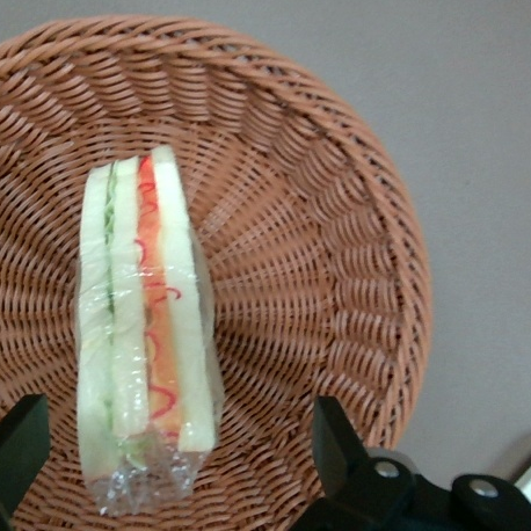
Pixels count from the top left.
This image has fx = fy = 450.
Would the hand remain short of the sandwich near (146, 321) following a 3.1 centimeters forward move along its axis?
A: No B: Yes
A: No
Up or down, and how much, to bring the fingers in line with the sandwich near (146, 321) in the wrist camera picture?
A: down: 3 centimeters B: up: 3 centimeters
B: up: 3 centimeters
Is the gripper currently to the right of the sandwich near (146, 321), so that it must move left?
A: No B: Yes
B: Yes
